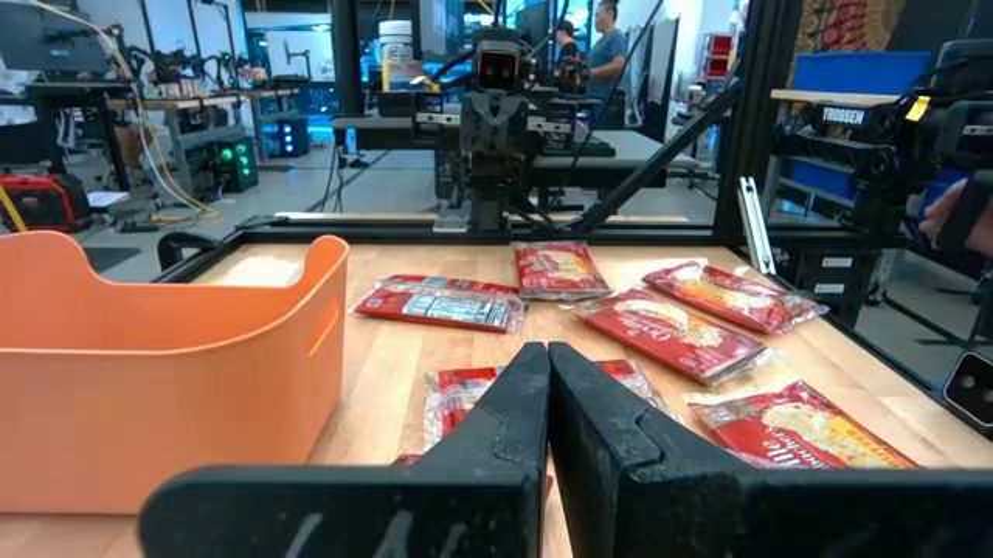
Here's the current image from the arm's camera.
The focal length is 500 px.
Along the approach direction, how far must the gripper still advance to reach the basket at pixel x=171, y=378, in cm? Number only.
9.8
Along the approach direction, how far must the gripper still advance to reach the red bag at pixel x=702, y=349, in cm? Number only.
30.2
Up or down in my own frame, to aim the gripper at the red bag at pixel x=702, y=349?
down
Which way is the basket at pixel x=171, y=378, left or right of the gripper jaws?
left
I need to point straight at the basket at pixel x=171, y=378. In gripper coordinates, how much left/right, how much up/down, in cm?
left: 15.8, down: 6.1
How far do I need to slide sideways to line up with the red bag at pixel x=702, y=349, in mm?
right: 167
